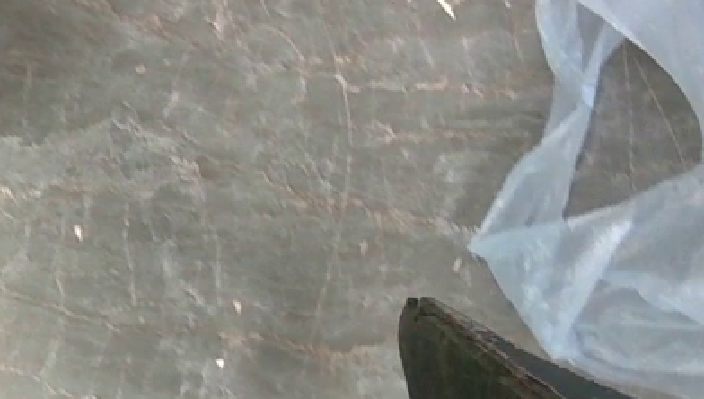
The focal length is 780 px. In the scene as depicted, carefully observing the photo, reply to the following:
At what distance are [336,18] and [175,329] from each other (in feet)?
0.494

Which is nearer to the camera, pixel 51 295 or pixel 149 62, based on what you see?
pixel 51 295

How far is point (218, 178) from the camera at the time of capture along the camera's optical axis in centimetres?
32.2

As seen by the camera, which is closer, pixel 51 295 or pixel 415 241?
pixel 51 295

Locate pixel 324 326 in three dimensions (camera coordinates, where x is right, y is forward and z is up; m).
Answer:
(-0.012, 0.321, -0.052)

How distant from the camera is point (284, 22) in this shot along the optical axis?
340 millimetres

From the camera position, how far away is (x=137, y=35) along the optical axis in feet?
1.070

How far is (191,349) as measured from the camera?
1.010 ft

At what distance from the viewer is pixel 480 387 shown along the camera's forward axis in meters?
0.115

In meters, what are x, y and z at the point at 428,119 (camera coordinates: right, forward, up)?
(0.030, 0.345, 0.034)

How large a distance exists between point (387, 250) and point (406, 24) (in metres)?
0.099

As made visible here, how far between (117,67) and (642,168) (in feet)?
0.744

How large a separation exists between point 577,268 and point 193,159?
0.152 meters

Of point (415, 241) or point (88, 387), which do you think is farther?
point (415, 241)

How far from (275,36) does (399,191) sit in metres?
0.085

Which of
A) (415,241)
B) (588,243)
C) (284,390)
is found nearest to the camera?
(588,243)

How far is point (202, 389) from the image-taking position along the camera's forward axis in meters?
0.306

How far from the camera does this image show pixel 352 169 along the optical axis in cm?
33.5

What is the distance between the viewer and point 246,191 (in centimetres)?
32.4

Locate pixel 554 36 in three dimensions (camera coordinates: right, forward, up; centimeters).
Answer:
(7.4, 31.8, 6.1)

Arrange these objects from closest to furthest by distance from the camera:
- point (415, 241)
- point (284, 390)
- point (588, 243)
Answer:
point (588, 243) → point (284, 390) → point (415, 241)

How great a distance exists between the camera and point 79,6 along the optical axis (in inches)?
12.72

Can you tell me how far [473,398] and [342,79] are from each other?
23.8cm
